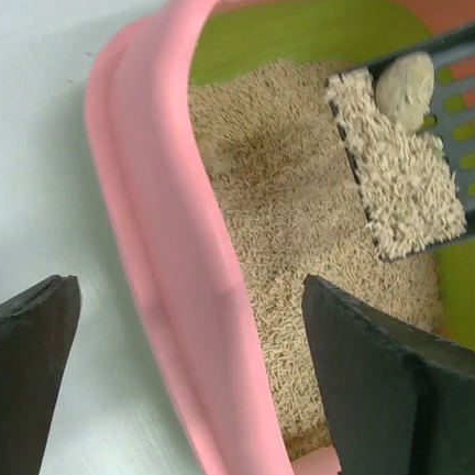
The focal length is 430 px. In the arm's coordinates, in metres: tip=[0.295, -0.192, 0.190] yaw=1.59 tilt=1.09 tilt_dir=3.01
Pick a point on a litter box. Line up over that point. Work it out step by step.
Litter box: pixel (242, 19)
Going straight down, the gripper lands at: (145, 294)
Error right in the image ≈ 0.055 m
Error up in the image ≈ 0.173 m
Image right, in the arm's axes = (cos(yaw), sin(yaw)) = (cos(1.59), sin(1.59)) = (-0.019, 1.000)
Image up, in the arm's axes = (-sin(yaw), cos(yaw)) = (-1.000, -0.019)
Move = error right × image right + error up × image up = 0.055 × (-0.019, 1.000) + 0.173 × (-1.000, -0.019) = (-0.174, 0.052) m
Target = tip + move = (0.295, -0.192) + (-0.174, 0.052) = (0.121, -0.140) m
Length of the move = √((-0.174)² + 0.052²) = 0.182 m
Lined up to begin with (within 0.02 m)? 0.182 ≥ 0.02, so no
